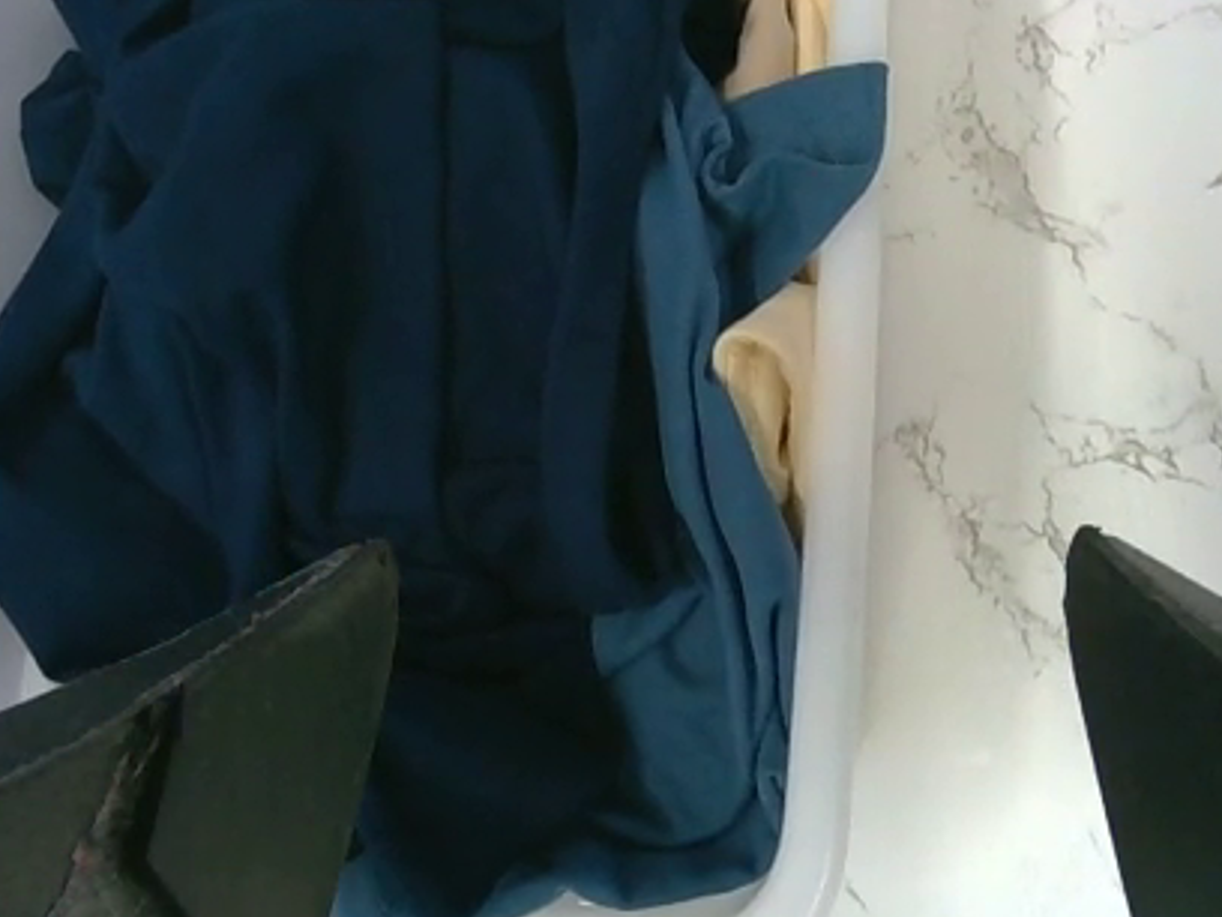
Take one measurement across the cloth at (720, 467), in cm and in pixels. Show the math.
Physical size ~ 18.4 cm
Edge pixels: (622, 907), (807, 79)
Size in the image = sqrt((807 - 622)**2 + (907 - 79)**2) = 848 px
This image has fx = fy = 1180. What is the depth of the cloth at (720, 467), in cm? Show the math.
Depth = focal length * physical size / size in the image = 1180 * 18.4 / 848 = 25.6 cm
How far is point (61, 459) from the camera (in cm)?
32.1
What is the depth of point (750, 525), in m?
0.241
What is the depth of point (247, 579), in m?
0.297
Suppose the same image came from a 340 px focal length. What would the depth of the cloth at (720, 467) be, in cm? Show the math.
Depth = focal length * physical size / size in the image = 340 * 18.4 / 848 = 7.4 cm
